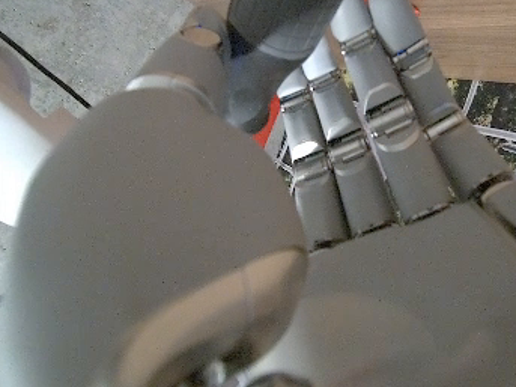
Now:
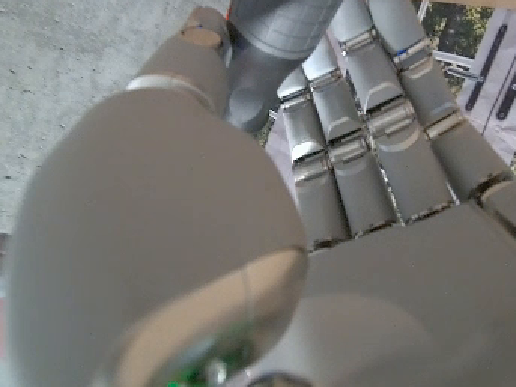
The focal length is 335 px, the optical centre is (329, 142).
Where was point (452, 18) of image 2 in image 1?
[504, 97]
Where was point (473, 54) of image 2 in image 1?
out of view
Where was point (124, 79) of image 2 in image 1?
hidden
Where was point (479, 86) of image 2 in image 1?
out of view
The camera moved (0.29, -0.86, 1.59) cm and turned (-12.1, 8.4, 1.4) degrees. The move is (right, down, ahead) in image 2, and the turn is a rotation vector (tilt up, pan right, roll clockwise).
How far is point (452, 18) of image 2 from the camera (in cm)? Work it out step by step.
Match in image 1: (504, 97)
Lens distortion: small, but non-square pixels can throw off triangulation
Depth ≈ 53.4 cm
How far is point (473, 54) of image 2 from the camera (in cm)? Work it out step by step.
Match in image 1: out of view, so can't triangulate
Depth ≈ 50.2 cm
